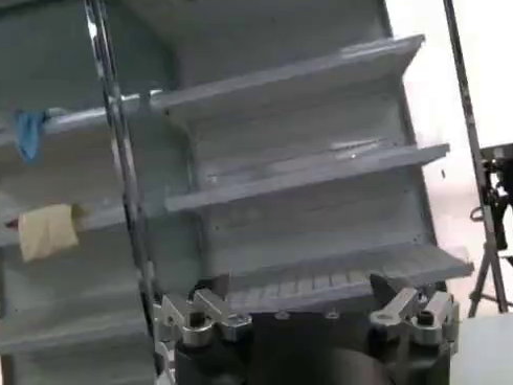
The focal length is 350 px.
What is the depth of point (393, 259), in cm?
120.0
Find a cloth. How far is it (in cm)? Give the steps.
Pixel: (46, 231)
Edges: (19, 238), (73, 226)
Span in the image = √((73 − 19)² + (238 − 226)²) = 55 px
Physical span ≈ 18.5 cm
Depth = focal length × physical span / span in the image = 350 × 18.5 / 55 = 117.7 cm
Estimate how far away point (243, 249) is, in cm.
143.4
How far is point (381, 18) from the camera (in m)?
1.474
